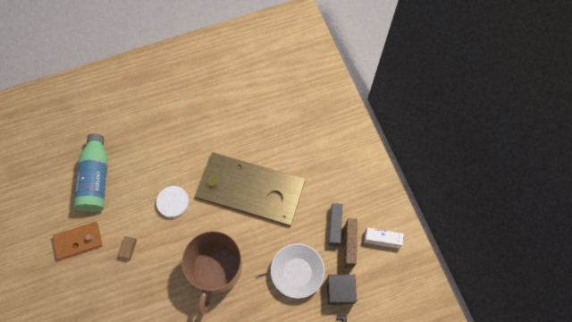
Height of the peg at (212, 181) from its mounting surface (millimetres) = 14
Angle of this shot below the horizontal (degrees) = 69
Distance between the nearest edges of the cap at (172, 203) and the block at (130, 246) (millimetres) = 62
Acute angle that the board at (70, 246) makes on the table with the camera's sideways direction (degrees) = 19
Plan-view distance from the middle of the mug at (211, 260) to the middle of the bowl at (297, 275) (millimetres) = 140
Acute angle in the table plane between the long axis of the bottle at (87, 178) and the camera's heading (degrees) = 2
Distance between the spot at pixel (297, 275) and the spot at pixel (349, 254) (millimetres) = 104
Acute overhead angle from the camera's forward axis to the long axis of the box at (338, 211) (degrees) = 5
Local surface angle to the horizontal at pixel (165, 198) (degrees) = 0
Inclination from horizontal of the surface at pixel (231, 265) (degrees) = 0
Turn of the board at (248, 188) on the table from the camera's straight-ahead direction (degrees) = 73
